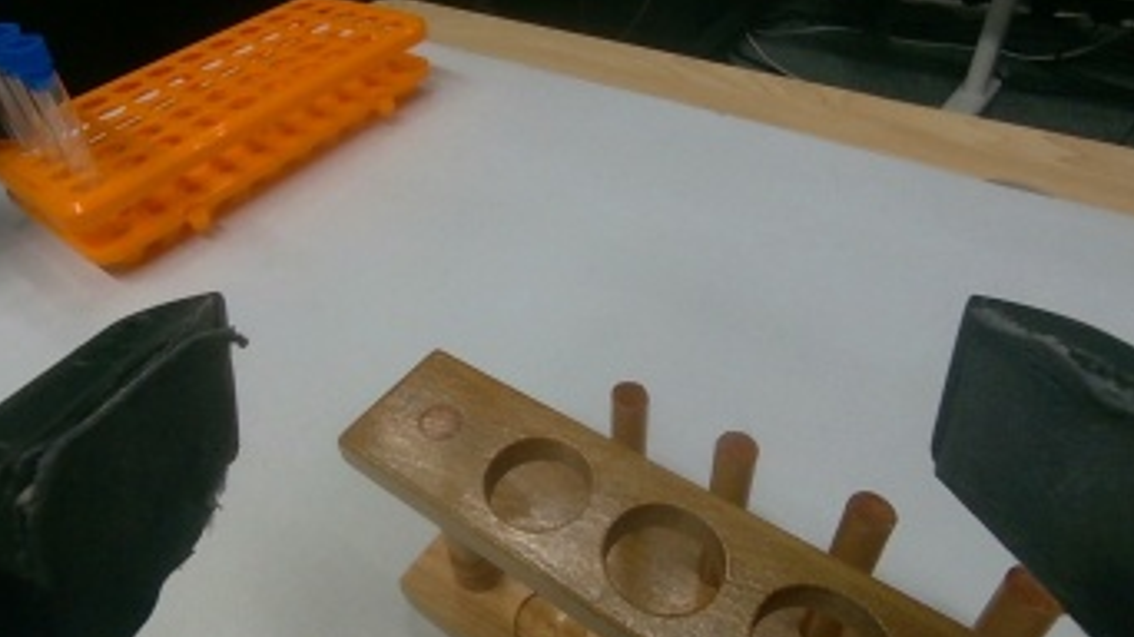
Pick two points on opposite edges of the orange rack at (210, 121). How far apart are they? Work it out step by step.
Actual span ≈ 24.0 cm
Edge pixels: (35, 216), (421, 23)
Apparent span = √((421 - 35)² + (216 - 23)²) = 432 px
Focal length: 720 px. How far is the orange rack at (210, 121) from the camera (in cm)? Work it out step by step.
Depth = focal length · actual span / apparent span = 720 · 24.0 / 432 = 40.0 cm
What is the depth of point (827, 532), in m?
0.223
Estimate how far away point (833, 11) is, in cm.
194.9
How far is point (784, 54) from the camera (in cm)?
181.0
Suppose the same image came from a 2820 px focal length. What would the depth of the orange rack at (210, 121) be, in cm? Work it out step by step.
Depth = focal length · actual span / apparent span = 2820 · 24.0 / 432 = 156.7 cm
